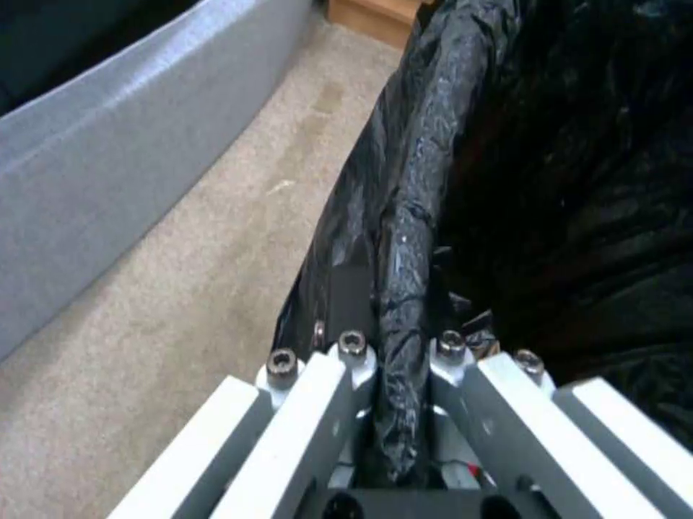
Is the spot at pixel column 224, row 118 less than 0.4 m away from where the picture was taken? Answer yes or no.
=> No
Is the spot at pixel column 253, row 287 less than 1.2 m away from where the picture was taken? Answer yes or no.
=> Yes
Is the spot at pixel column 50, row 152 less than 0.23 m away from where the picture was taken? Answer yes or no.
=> No
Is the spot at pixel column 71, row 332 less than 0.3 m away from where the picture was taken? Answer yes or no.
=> No
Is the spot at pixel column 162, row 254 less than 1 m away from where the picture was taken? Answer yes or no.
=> Yes
